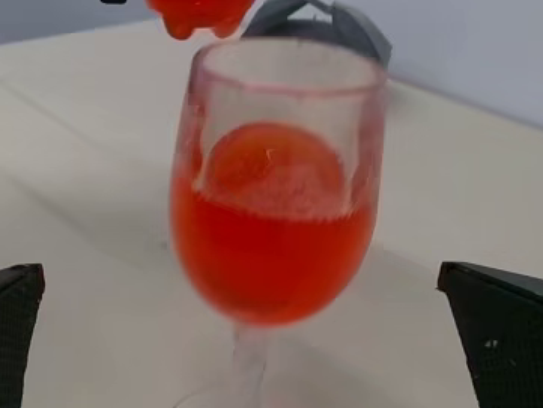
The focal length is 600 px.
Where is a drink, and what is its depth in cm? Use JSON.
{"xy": [273, 237], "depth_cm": 16.7}
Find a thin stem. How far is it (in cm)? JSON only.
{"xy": [242, 399], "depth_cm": 24.3}
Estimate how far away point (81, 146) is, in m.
0.49
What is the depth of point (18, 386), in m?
0.09
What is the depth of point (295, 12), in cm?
62.5
